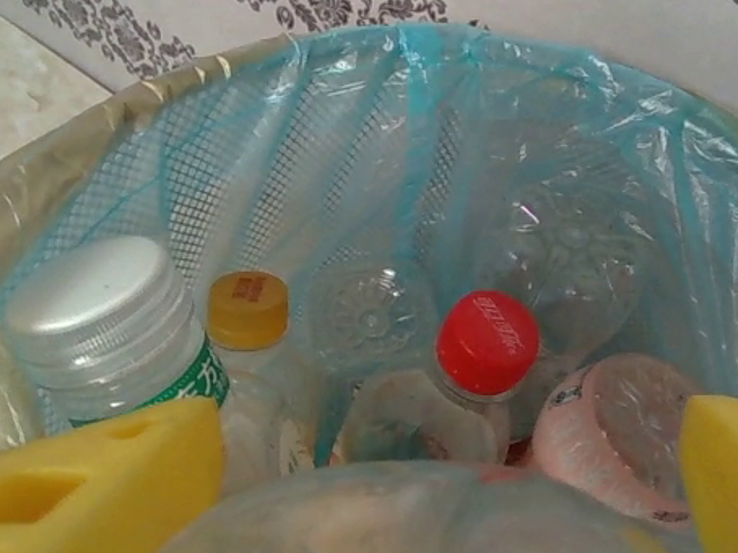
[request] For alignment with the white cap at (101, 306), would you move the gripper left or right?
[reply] left
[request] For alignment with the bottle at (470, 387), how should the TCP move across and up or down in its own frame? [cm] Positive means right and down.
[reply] [0.7, 6.9]
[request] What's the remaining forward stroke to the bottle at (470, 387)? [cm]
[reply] 8.2
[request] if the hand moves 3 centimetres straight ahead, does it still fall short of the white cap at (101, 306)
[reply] yes
